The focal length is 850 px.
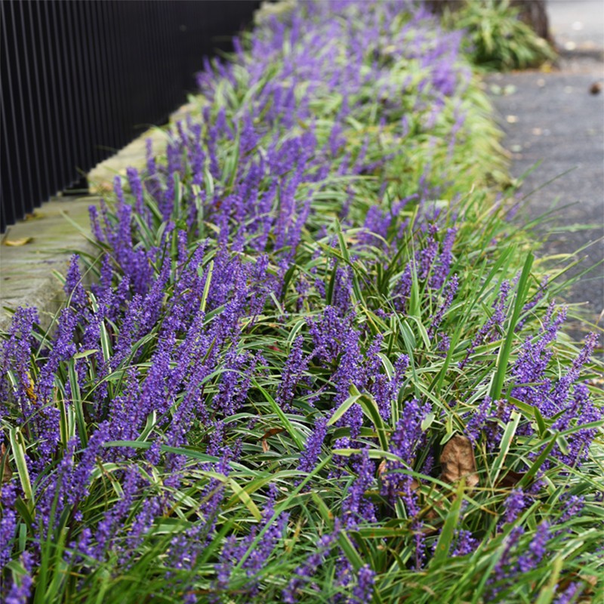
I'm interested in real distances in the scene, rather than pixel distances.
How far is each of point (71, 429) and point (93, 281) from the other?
4.24 ft

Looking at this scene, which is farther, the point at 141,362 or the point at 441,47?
the point at 441,47

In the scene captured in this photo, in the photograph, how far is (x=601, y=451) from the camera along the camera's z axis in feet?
7.60

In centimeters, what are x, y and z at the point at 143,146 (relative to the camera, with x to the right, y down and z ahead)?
(-96, -94, 514)

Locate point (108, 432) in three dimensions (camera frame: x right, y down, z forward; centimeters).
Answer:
(-43, 29, 189)

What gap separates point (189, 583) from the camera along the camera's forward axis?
1.58 metres

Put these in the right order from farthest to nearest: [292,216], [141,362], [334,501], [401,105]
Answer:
1. [401,105]
2. [292,216]
3. [141,362]
4. [334,501]

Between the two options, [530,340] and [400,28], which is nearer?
[530,340]

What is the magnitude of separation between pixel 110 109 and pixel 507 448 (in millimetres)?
3500

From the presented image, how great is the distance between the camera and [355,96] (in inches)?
240

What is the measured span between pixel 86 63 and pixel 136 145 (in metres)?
0.87

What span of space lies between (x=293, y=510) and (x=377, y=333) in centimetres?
66

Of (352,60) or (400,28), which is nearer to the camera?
(352,60)

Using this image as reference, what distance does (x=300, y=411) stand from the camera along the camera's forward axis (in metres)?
2.34

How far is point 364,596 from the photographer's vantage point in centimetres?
154

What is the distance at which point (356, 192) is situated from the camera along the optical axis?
4352 millimetres

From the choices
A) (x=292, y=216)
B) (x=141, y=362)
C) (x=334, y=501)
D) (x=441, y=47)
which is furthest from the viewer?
(x=441, y=47)

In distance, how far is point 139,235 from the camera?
339cm

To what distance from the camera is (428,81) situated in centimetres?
676

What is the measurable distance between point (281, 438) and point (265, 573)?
65 centimetres

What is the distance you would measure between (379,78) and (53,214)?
3533 millimetres

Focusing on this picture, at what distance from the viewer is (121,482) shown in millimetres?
1989

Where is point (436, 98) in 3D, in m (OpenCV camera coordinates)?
(1.06, -1.61, 6.71)
